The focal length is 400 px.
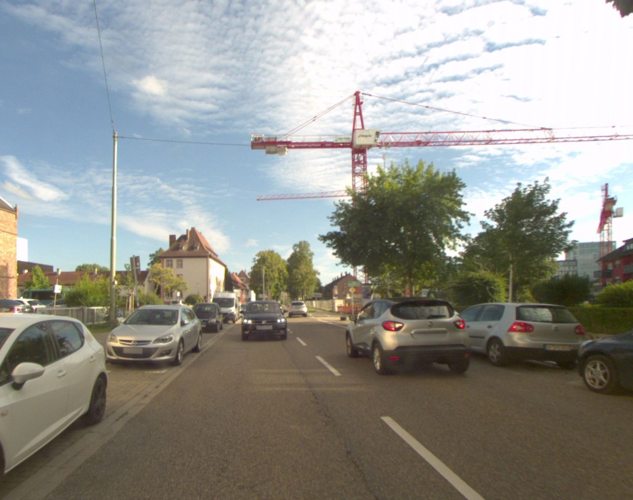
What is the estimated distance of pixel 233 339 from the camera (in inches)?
662

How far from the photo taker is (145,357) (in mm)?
8089

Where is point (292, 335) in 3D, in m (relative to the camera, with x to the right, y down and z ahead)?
(-1.16, 3.87, 17.61)

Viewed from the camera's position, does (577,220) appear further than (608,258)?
No

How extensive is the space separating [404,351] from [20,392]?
5.54 m

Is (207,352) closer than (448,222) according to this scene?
Yes

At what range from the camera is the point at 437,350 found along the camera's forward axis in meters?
6.69

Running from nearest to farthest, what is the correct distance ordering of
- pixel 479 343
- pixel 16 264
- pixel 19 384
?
pixel 19 384 < pixel 479 343 < pixel 16 264

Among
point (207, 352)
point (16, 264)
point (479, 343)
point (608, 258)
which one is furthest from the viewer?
point (608, 258)

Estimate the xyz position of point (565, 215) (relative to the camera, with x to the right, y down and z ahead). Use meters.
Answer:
(9.13, -1.09, 17.14)

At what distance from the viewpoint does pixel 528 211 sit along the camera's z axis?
16310mm

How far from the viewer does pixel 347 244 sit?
90.7 ft

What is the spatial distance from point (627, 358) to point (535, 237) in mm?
10413

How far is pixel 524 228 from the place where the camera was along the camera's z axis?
1689 centimetres

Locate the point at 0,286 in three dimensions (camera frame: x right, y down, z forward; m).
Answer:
(-51.88, 5.52, 56.87)

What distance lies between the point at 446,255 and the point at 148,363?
2336 centimetres

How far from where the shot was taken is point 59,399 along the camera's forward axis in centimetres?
340

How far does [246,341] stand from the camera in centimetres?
1549

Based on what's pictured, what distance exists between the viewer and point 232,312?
2949cm

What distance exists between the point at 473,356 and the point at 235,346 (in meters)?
9.66

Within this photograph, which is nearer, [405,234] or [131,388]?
[131,388]

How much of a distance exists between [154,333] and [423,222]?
67.3 ft

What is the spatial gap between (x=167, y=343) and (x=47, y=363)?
17.1 ft
